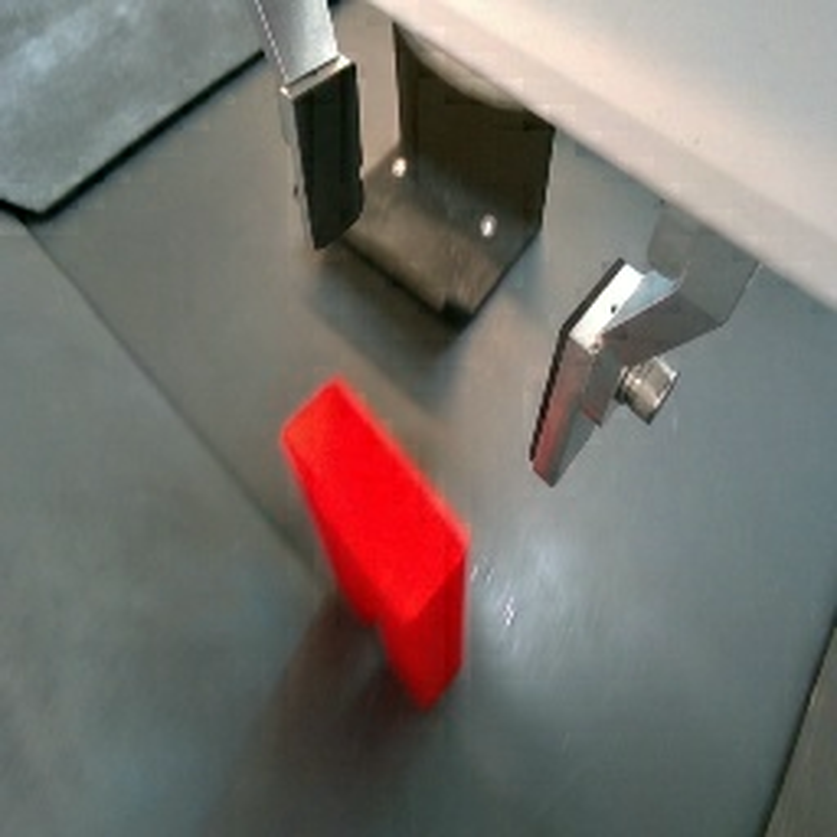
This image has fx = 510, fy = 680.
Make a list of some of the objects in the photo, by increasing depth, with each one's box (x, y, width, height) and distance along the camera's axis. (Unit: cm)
1. red block: [281, 379, 187, 327], 14.4 cm
2. black metal bracket: [347, 26, 209, 291], 34.6 cm

